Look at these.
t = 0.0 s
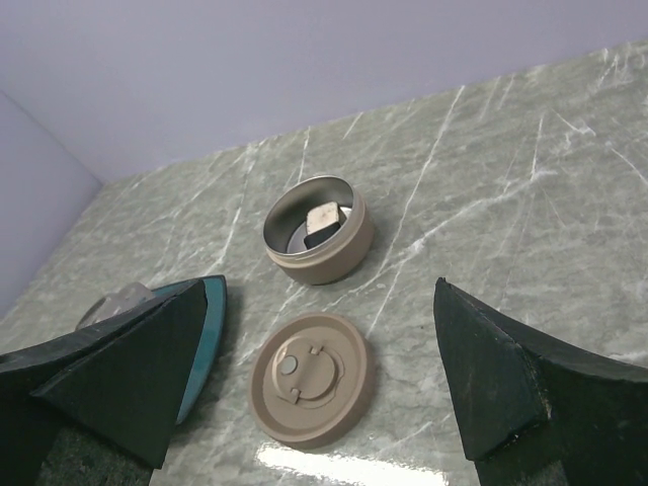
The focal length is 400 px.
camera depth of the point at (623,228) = 320 millimetres
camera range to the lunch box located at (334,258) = 384 millimetres
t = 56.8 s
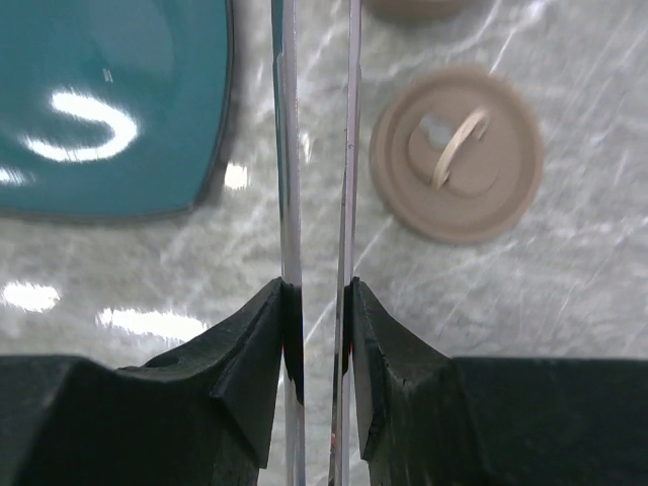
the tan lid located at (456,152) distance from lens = 259 millimetres
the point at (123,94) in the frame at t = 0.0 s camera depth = 702 millimetres
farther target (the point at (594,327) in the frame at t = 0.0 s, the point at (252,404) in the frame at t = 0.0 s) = the point at (252,404) in the frame at t = 0.0 s
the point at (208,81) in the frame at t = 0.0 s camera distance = 638 millimetres
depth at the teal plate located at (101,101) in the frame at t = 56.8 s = 237 millimetres
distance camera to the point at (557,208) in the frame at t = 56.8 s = 287 millimetres
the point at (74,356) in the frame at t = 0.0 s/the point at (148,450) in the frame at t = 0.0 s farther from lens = the point at (148,450) in the frame at t = 0.0 s
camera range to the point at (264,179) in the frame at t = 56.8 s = 261 millimetres
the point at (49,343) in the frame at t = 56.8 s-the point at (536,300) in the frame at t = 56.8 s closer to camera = the point at (49,343) in the frame at t = 56.8 s
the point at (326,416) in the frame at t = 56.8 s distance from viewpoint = 268 millimetres
